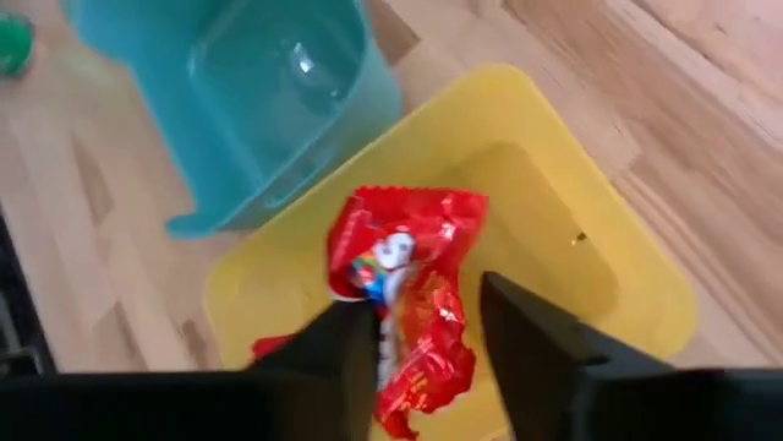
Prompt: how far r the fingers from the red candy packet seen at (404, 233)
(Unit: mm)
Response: Roughly 20 mm

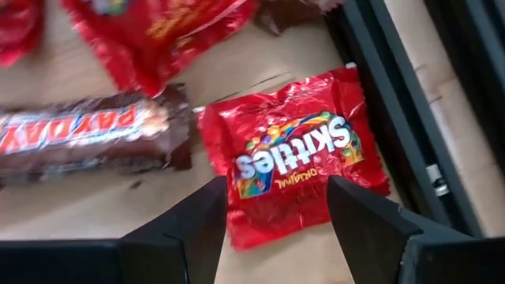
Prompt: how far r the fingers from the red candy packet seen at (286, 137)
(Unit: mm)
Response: Roughly 26 mm

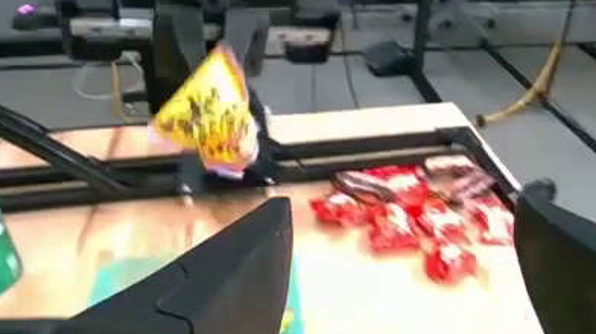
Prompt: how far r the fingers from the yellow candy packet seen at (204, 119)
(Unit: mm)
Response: Roughly 189 mm

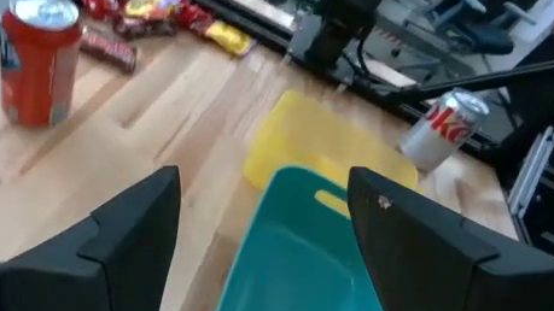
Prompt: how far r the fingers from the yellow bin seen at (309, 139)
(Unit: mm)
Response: Roughly 419 mm

